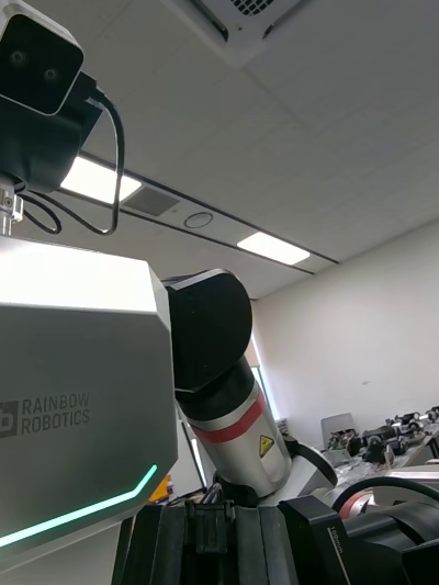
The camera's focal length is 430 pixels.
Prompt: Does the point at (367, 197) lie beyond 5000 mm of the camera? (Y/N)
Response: N

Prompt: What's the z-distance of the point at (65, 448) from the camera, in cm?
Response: 21.0 cm

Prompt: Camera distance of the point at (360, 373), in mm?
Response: 4820 mm

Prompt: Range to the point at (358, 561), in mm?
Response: 213 mm

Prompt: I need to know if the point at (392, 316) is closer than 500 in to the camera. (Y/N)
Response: Y

